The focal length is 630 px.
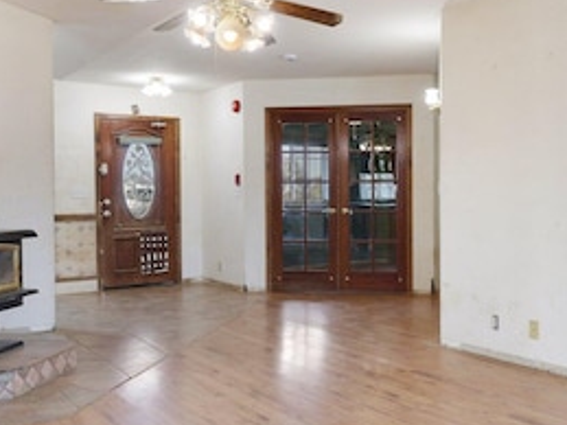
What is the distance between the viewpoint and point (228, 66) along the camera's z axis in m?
6.84

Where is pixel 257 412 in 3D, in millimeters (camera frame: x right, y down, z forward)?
(-123, 1051, 3350)

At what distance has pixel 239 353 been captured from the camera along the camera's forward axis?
464 centimetres

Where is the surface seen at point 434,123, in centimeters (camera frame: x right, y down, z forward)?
(180, -104, 728)

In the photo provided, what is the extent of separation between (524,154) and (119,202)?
5.32 m

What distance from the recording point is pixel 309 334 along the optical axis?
17.3ft

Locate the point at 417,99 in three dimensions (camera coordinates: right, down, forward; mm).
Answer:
(1585, -1319, 7248)

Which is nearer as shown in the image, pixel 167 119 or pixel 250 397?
pixel 250 397

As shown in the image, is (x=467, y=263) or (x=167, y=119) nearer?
(x=467, y=263)

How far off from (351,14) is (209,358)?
9.05 ft

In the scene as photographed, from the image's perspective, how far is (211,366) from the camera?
430 cm

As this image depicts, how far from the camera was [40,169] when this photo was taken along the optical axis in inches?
205

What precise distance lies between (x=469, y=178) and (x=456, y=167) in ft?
0.47

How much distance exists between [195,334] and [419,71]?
3.85 meters

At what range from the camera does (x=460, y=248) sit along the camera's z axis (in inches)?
177

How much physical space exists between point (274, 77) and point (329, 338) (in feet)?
11.6

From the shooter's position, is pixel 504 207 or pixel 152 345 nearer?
pixel 504 207

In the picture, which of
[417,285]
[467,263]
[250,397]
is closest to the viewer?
[250,397]

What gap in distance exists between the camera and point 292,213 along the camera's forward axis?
25.1 feet

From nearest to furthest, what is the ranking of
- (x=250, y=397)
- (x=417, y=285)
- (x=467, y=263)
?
(x=250, y=397) < (x=467, y=263) < (x=417, y=285)

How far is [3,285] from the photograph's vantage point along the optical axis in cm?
402

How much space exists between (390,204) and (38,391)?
15.1 feet

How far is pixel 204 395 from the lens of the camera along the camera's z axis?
12.0 feet
